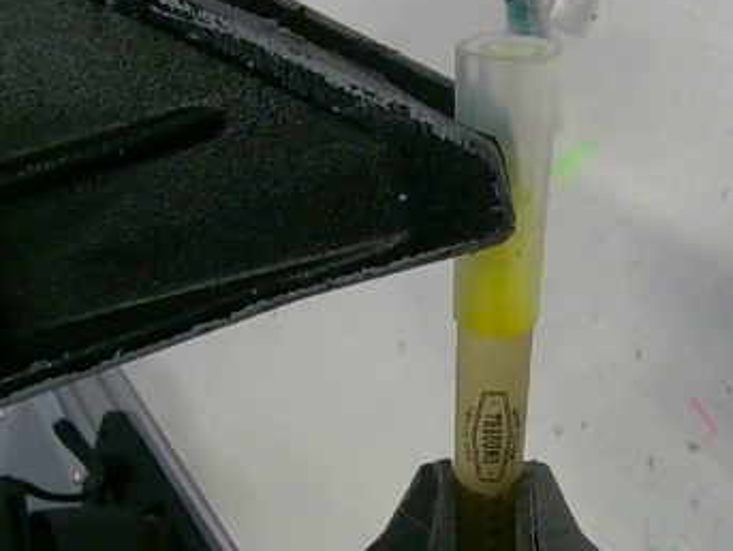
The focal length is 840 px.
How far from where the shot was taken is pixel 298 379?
39.4cm

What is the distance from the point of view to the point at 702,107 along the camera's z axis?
0.240 m

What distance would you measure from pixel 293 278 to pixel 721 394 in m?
0.166

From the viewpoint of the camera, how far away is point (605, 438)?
0.254 metres

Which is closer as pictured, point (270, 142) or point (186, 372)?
point (270, 142)

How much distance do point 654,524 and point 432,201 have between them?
17.8cm

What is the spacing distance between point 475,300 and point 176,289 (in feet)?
0.124

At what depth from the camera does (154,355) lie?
0.514 m

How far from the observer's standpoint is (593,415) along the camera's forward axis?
0.259 metres

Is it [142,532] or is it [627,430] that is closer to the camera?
[627,430]

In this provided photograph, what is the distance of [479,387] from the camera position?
0.384 feet

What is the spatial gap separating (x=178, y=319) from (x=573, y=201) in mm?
196

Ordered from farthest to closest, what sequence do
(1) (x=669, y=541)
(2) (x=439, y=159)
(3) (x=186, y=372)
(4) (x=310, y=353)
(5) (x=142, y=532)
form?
(3) (x=186, y=372)
(5) (x=142, y=532)
(4) (x=310, y=353)
(1) (x=669, y=541)
(2) (x=439, y=159)

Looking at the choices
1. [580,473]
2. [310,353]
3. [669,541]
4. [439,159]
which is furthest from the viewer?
[310,353]

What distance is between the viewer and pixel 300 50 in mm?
96

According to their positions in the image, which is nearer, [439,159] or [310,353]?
[439,159]

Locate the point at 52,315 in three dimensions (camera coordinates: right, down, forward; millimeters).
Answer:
(-38, 5, 109)

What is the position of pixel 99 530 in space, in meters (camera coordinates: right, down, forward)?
(-0.131, 0.127, 0.432)

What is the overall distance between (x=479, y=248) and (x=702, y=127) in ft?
0.548

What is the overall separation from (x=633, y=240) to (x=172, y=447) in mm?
319

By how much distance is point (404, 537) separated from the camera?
0.340 feet

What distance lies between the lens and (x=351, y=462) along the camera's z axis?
13.97 inches

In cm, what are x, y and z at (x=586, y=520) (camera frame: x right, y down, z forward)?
(7.0, 7.8, 25.7)
